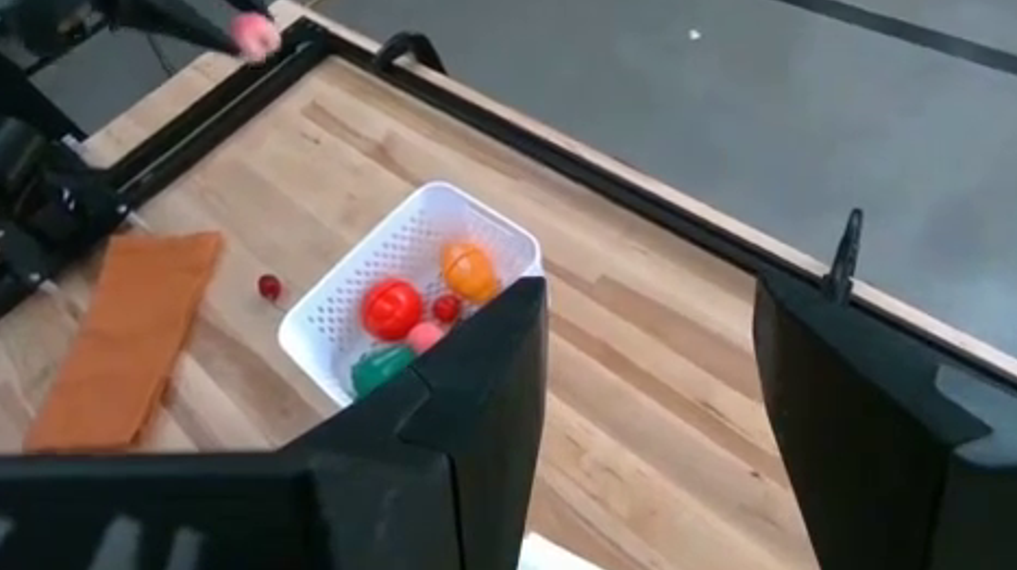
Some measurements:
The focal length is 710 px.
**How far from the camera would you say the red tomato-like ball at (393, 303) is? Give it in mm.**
~617mm.

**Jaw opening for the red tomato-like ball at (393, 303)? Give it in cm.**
~5.1cm.

